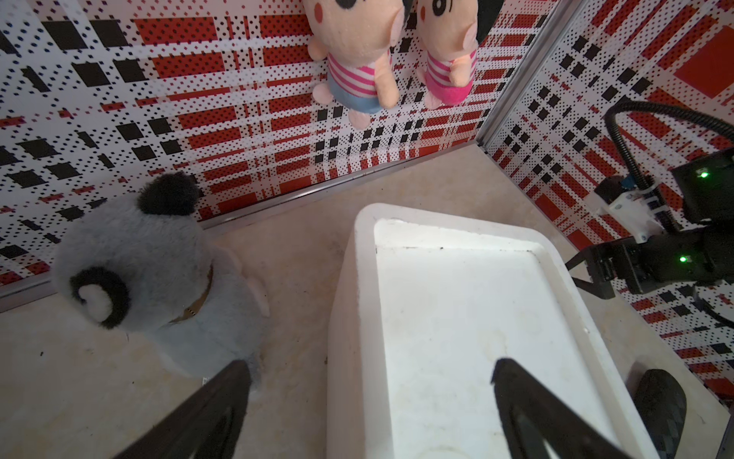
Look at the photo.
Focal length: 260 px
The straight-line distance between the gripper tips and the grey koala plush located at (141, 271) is 0.21 m.
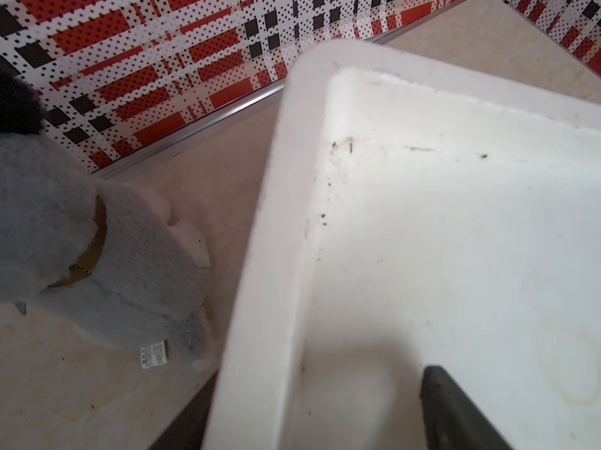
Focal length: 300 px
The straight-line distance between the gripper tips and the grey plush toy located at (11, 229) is 0.21 m.
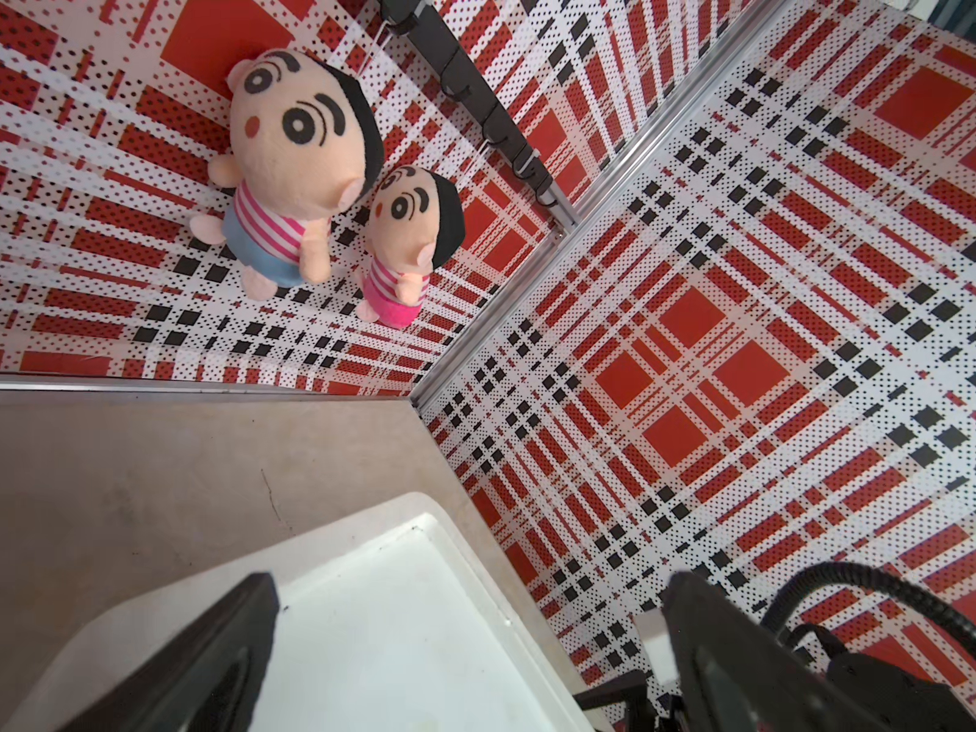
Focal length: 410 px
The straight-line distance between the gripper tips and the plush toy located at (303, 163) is 0.30 m.
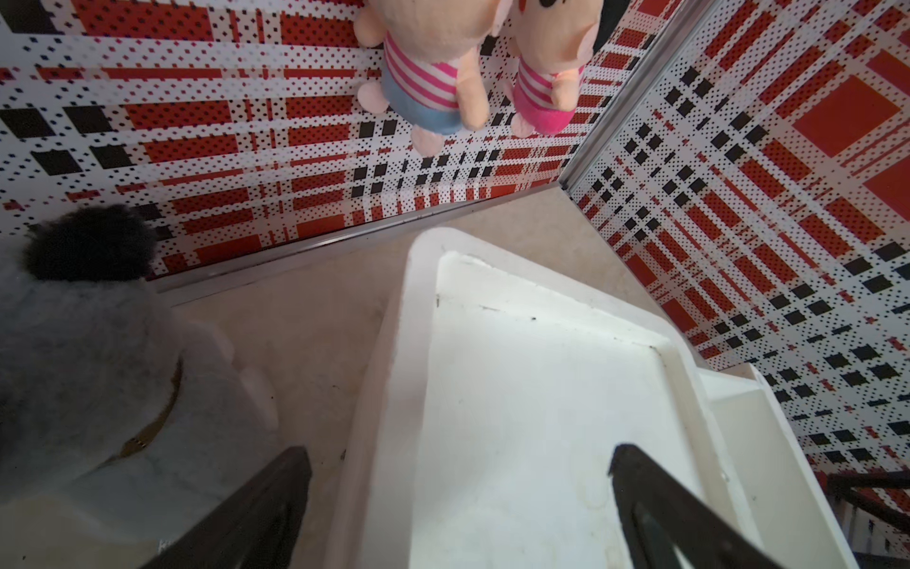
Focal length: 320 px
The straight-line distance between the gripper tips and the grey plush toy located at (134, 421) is 0.20 m.
